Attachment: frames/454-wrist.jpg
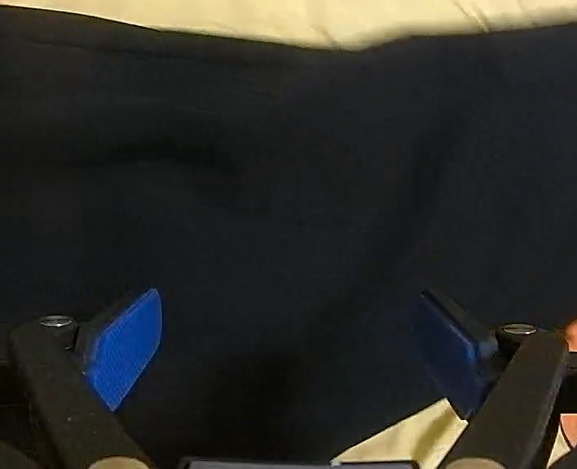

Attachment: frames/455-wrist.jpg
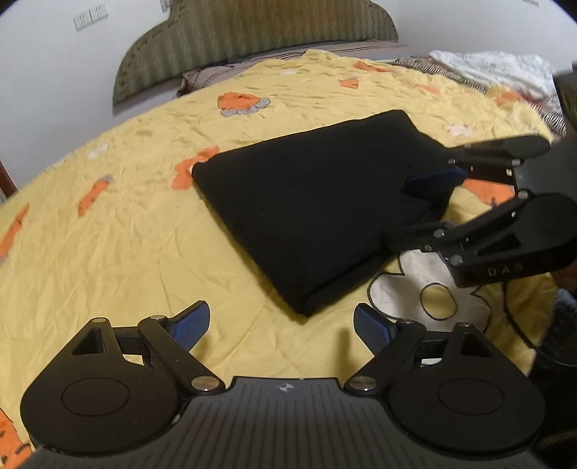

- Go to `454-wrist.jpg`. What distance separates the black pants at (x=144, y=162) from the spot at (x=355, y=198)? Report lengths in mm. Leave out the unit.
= 85
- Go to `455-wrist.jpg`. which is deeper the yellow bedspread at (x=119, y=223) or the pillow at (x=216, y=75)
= pillow
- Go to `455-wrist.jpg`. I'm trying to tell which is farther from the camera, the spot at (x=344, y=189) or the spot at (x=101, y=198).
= spot at (x=101, y=198)
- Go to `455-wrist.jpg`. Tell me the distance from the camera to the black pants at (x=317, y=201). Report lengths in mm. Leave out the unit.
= 231
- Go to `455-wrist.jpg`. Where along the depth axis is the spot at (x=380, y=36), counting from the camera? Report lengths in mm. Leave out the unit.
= 1545
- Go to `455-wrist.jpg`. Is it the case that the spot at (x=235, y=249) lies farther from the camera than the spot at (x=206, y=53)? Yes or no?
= No.
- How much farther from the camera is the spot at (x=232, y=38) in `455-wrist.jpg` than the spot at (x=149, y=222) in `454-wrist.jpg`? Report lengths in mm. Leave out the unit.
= 897
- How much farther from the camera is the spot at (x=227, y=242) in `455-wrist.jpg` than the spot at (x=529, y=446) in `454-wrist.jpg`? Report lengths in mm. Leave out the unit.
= 170
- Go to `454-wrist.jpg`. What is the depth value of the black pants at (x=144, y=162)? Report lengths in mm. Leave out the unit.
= 221
